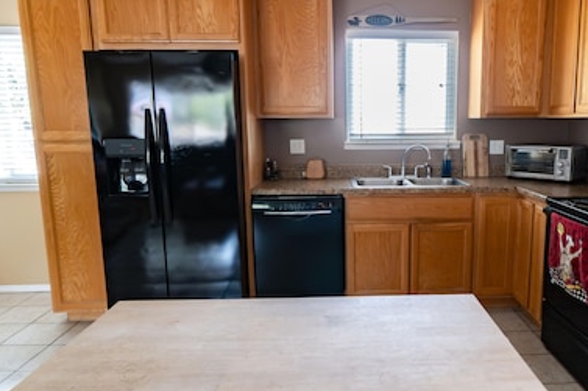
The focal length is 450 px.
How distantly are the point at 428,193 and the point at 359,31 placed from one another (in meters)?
1.48

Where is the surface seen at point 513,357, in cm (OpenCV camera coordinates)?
(52, 38, 99)

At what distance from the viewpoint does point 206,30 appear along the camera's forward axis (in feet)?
9.99

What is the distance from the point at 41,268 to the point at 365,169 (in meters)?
2.81

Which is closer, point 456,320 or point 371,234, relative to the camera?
point 456,320

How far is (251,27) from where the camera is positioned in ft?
10.6

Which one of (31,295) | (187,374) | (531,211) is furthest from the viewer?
(31,295)

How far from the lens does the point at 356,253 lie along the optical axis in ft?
10.3

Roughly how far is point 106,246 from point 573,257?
9.32 feet

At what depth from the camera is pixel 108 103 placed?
9.84 ft

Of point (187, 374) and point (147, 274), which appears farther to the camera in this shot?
point (147, 274)

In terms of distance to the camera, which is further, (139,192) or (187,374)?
(139,192)

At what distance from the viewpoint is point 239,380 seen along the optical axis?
99 cm

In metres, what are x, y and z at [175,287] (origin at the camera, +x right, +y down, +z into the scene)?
(-0.75, 0.61, 3.14)

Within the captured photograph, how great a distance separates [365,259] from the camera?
3138 millimetres

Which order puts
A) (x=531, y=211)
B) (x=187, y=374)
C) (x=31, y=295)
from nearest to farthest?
(x=187, y=374), (x=531, y=211), (x=31, y=295)

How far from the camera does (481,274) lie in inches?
122

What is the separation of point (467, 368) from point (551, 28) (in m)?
3.00

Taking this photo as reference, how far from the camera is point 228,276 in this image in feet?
10.1

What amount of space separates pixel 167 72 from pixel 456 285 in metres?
2.41

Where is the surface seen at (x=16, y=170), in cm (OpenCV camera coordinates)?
(-217, -20, 401)

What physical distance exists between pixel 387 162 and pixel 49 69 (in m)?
2.45

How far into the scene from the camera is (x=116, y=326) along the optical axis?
4.30 ft
